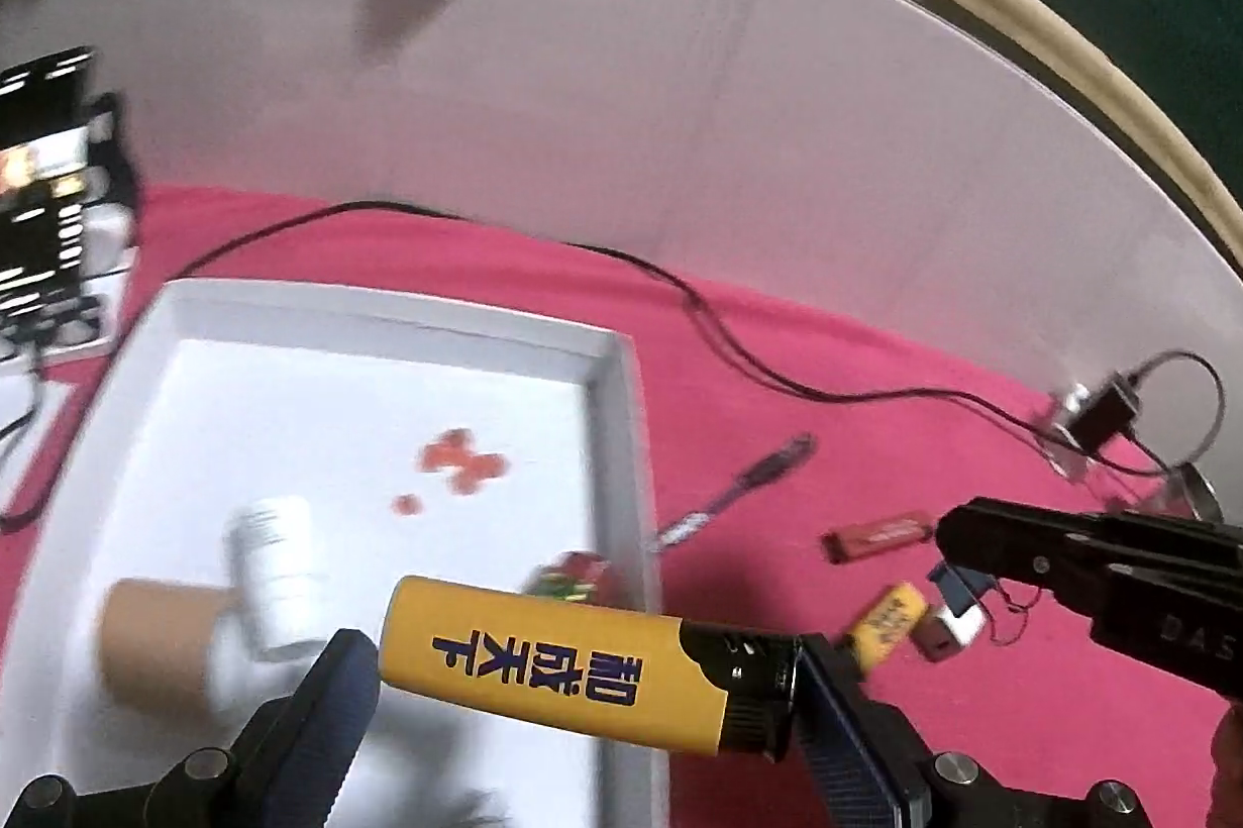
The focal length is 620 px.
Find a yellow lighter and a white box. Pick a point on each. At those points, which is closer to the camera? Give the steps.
Yellow lighter: pixel (649, 681), depth ≈ 10.3 cm
White box: pixel (240, 393), depth ≈ 28.8 cm
Depths: 10.3 < 28.8
Closer: yellow lighter
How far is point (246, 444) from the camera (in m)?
0.274
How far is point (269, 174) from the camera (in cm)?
36.4
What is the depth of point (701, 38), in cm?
29.0
